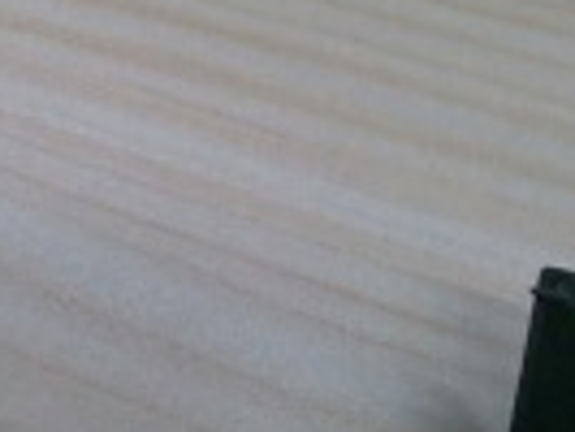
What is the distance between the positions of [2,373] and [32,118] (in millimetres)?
36

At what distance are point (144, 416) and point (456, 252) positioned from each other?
0.044m

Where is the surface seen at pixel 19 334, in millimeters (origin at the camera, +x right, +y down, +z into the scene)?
(-30, 14, 104)

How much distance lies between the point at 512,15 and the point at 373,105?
0.027 meters

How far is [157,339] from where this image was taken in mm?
107

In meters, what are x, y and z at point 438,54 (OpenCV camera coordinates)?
(0.020, -0.022, 0.138)

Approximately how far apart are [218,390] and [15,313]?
2.5 cm

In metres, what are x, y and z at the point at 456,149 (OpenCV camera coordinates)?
(0.021, -0.009, 0.130)

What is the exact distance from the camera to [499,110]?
135mm

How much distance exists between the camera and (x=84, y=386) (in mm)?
102

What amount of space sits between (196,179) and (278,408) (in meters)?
0.031

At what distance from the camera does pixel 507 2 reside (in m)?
0.146

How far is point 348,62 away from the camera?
13.4 cm

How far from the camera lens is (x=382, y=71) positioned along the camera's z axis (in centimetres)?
13.5

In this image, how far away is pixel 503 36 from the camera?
14.2 centimetres

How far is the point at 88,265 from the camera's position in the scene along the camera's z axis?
110mm

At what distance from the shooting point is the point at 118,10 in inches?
5.18

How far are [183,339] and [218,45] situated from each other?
44 millimetres
